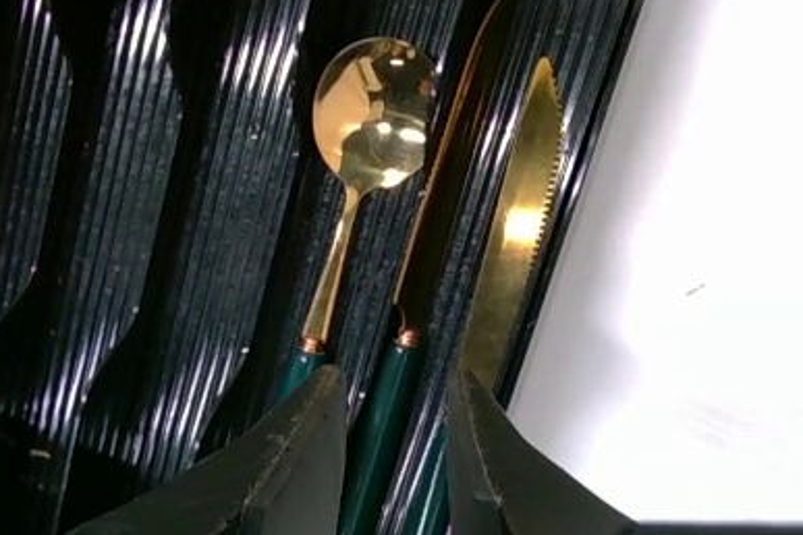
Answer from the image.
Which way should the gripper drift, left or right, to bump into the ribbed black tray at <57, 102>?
Left.
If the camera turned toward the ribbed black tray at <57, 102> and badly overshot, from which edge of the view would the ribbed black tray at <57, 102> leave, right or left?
Right.
